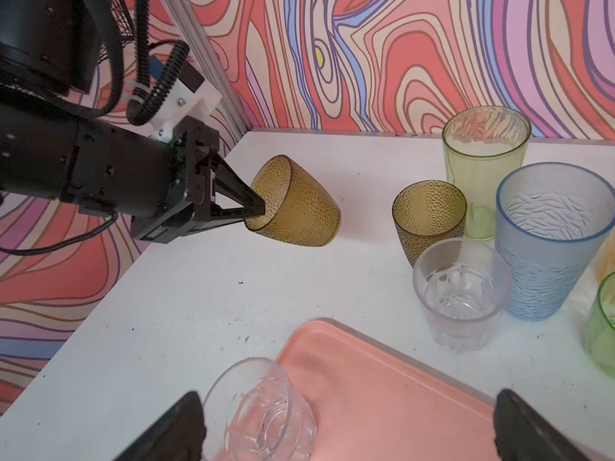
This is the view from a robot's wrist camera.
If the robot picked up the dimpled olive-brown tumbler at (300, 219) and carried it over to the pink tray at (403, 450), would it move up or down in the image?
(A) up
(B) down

(B)

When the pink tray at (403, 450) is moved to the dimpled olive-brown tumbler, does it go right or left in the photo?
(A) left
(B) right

(A)

